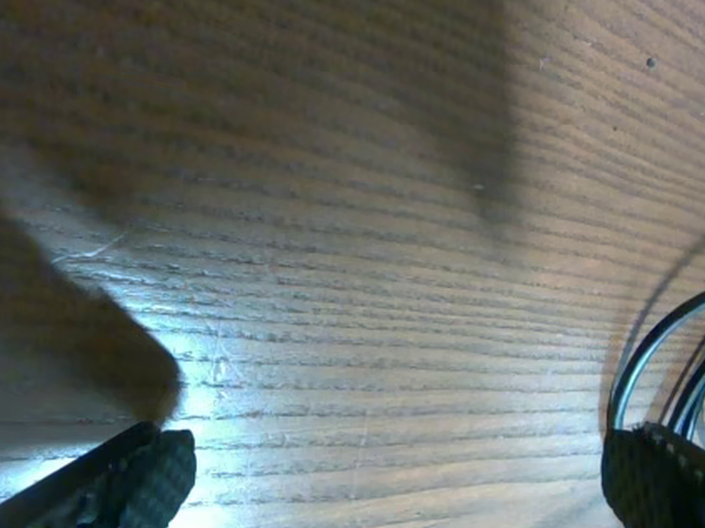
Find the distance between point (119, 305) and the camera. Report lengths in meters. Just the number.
0.091
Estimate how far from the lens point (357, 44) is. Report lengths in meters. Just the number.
0.092
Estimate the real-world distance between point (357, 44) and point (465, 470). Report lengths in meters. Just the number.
0.117
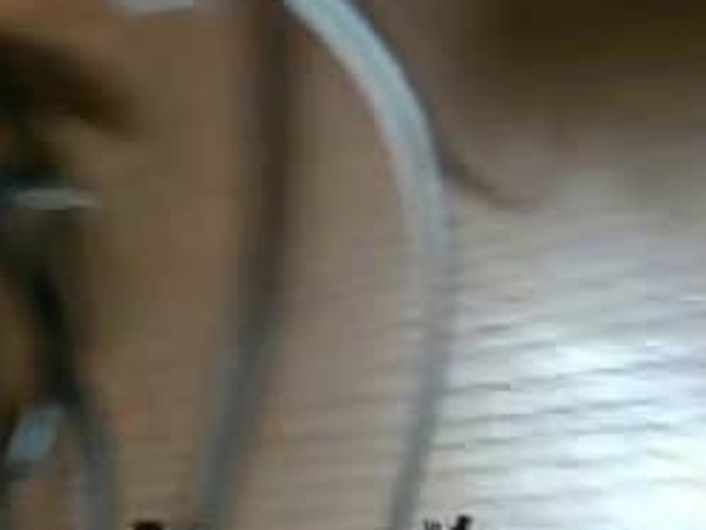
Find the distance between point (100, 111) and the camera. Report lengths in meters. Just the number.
0.163
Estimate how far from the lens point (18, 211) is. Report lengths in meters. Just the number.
0.177
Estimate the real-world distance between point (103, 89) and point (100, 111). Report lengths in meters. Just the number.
0.004
